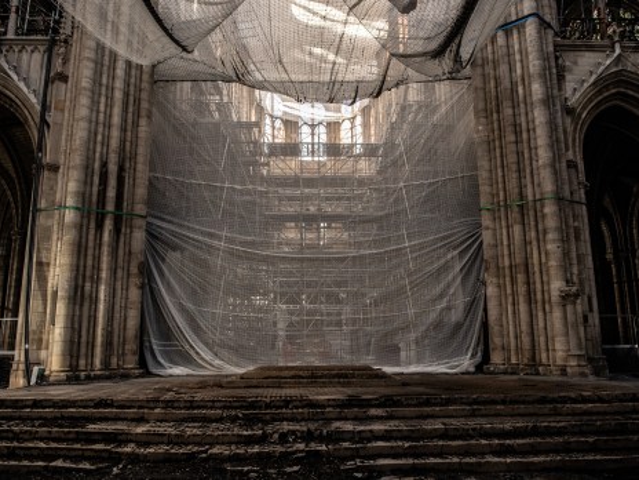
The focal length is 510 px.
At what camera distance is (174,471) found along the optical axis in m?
3.87

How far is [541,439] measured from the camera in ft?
14.4

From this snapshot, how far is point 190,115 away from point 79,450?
10.8 metres

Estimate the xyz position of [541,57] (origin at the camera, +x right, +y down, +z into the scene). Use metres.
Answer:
(5.77, -4.73, 13.00)

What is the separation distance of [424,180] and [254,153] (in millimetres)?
4669

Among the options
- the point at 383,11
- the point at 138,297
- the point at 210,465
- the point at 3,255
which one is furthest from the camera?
the point at 3,255

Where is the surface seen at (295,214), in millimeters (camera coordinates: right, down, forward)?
(-630, -670, 13294)

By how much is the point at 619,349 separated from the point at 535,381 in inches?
269

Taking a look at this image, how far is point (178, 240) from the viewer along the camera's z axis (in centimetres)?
1301

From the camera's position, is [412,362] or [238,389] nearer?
[238,389]

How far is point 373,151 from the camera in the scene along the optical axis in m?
13.9

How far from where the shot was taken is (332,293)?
42.4ft

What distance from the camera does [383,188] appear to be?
1354cm

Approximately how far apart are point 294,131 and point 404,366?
7620 millimetres

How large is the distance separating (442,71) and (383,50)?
1.81 meters

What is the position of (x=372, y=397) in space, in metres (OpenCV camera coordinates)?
(0.58, 1.72, 5.51)

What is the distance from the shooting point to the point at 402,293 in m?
13.0

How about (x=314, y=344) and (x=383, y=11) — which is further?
(x=314, y=344)

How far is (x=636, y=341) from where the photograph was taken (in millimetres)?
17087

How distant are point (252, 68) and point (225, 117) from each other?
12.9ft

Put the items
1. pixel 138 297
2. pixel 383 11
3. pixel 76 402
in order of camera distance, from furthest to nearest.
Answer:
pixel 138 297
pixel 383 11
pixel 76 402

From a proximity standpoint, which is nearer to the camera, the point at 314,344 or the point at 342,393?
the point at 342,393

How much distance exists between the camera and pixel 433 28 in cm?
772
